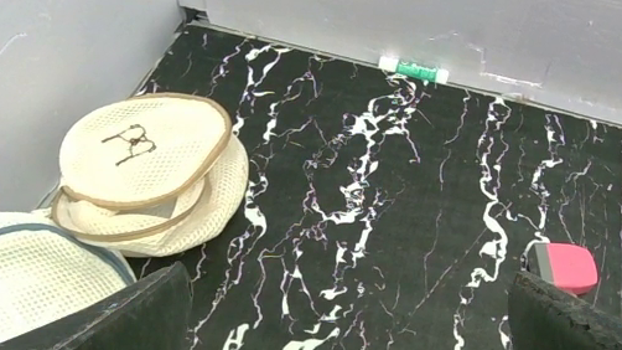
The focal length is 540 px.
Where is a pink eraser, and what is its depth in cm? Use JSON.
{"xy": [561, 262], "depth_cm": 45.7}
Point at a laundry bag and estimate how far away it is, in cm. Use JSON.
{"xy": [153, 154], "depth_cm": 47.1}
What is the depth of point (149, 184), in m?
0.45
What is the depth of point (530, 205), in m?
0.51
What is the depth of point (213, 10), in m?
0.65
